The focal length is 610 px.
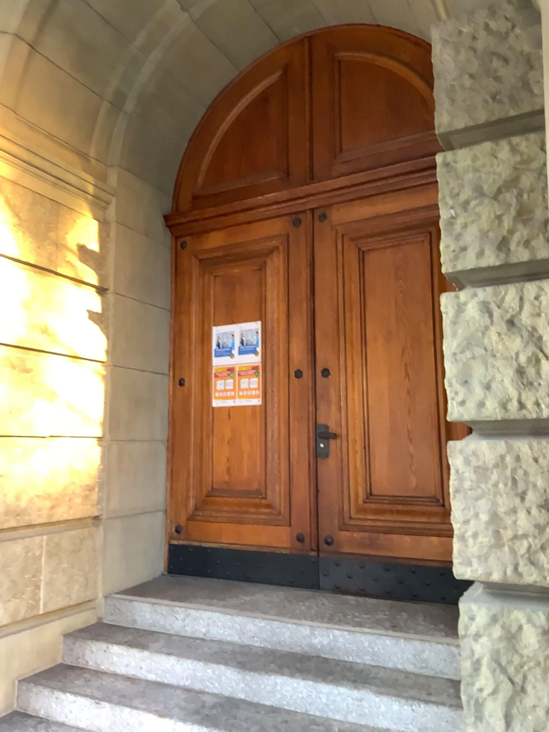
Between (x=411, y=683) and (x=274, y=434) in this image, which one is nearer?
(x=411, y=683)

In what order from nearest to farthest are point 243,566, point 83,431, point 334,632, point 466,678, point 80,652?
1. point 466,678
2. point 334,632
3. point 80,652
4. point 83,431
5. point 243,566

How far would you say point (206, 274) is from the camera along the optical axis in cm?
465

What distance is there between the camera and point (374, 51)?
4.24 metres

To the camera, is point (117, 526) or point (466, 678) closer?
point (466, 678)

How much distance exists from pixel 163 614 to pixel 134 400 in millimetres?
1453

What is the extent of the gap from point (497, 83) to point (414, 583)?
8.97 feet

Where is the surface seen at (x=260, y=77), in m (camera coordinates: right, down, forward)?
(-0.10, -2.15, 4.66)

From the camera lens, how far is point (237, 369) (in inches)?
173

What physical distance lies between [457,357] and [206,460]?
2737 millimetres

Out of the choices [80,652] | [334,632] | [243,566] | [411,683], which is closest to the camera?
[411,683]

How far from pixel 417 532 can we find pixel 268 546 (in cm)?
104

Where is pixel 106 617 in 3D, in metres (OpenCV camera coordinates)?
(-1.04, 1.60, 3.75)

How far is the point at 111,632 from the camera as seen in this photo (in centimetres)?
361

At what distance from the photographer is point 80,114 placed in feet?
13.3

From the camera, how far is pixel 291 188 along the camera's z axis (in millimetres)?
4359

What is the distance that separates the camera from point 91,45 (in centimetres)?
397

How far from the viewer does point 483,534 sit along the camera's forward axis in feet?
6.37

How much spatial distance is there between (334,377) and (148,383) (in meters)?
1.40

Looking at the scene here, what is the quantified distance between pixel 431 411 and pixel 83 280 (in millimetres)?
2381

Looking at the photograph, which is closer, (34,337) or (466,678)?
(466,678)

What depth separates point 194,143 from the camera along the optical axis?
191 inches

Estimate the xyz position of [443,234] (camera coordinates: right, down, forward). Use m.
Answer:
(0.60, -0.43, 2.13)
